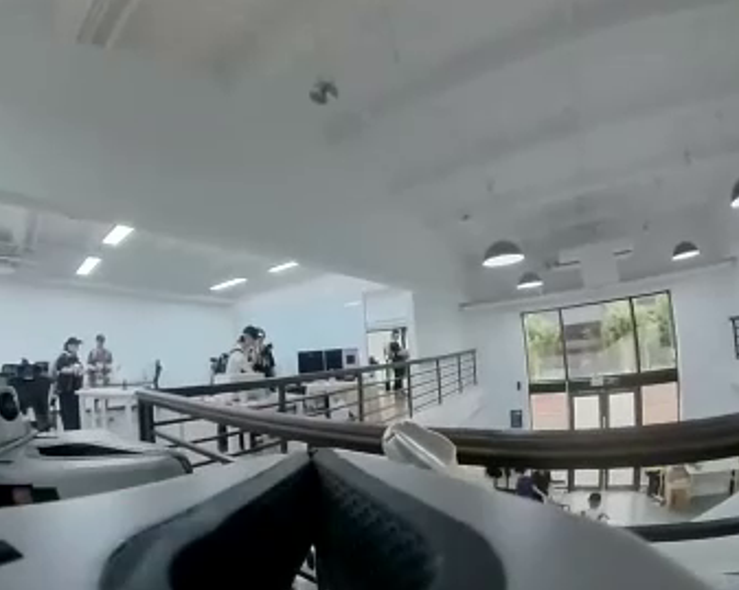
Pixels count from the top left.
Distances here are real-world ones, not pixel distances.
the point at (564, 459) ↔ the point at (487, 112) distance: 3.8 meters
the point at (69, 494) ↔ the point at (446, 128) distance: 4.3 meters
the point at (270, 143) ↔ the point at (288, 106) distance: 0.4 meters
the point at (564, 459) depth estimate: 0.6 meters
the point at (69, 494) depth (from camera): 0.1 meters
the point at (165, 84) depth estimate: 2.2 meters
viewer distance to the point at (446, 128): 3.7 meters
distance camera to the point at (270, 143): 3.2 meters
